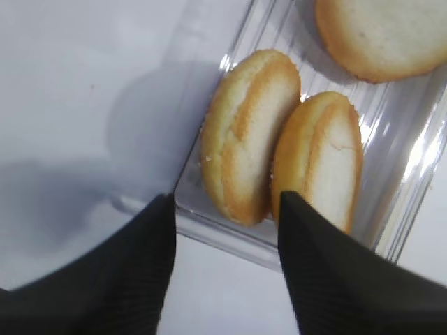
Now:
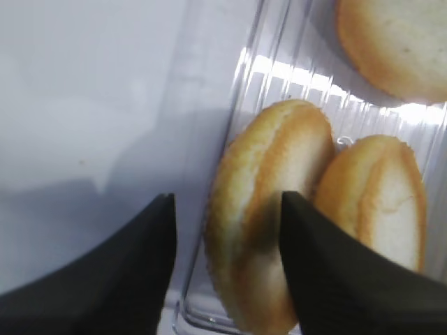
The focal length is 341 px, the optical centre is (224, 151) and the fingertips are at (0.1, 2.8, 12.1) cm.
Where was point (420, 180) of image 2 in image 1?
[360, 140]
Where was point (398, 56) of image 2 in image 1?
[356, 38]
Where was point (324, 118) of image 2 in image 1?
[297, 74]
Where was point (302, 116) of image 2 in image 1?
[281, 62]
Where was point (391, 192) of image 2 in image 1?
[338, 135]
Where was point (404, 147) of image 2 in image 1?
[352, 109]
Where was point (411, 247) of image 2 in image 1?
[347, 187]
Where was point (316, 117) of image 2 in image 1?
[291, 69]
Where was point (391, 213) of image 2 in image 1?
[336, 149]
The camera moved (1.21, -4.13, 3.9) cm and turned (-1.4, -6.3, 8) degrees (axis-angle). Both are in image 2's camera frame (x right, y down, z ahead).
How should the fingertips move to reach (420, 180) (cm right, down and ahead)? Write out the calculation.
Match in image 1: (360, 140)
Lens distortion: small
With the camera's turn undone = (360, 140) rotated by (1.4, 6.3, -8) degrees = (402, 108)
Shift in y = 108 - 180 = -72 px
Pixels from centre = 108 - 151 = -43 px
Depth = (focal length · move down - pixels from centre · move ahead) / shift = (341 · (-4.13) - (-43) · 3.9) / (-72) = (-1408.33 - (-167.7)) / (-72) = -1240.63 / (-72) = 17.2 cm
Right of the camera = (x - centre x) · depth / focal length = (420 - 224) · 17.2 / 341 = 9.9 cm
Down from the camera = (y - centre y) · depth / focal length = (180 - 151) · 17.2 / 341 = 1.5 cm
Offset = (right, down, depth) - fingertips = (9.9, 1.5, 17.2) - (0.1, 2.8, 12.1) = (9.8, -1.3, 5.1) cm
Would the fingertips close on that exact spot? no
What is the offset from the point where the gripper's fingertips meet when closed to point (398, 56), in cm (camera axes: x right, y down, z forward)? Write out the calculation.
Match in image 1: (356, 38)
Lens distortion: small
With the camera's turn undone = (356, 38) rotated by (1.4, 6.3, -8) degrees = (384, 2)
Shift in y = 2 - 56 = -54 px
Pixels from centre = 2 - 151 = -149 px
Depth = (focal length · move down - pixels from centre · move ahead) / shift = (341 · (-4.13) - (-149) · 3.9) / (-54) = (-1408.33 - (-581.1)) / (-54) = -827.23 / (-54) = 15.3 cm
Right of the camera = (x - centre x) · depth / focal length = (398 - 224) · 15.3 / 341 = 7.8 cm
Down from the camera = (y - centre y) · depth / focal length = (56 - 151) · 15.3 / 341 = -4.3 cm
Offset = (right, down, depth) - fingertips = (7.8, -4.3, 15.3) - (0.1, 2.8, 12.1) = (7.7, -7.1, 3.2) cm
Would the fingertips close on that exact spot? no
